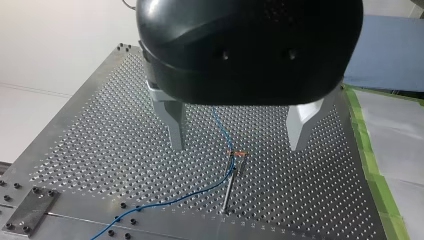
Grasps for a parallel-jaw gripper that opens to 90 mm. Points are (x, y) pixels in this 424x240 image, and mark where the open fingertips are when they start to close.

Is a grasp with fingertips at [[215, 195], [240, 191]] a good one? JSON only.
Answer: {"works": true}

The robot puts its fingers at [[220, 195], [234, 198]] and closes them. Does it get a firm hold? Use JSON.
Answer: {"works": true}

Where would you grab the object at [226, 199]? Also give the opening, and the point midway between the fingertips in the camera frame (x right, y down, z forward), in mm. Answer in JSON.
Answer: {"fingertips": [[220, 192], [235, 196]], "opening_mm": 29, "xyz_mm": [25, 128, 598]}

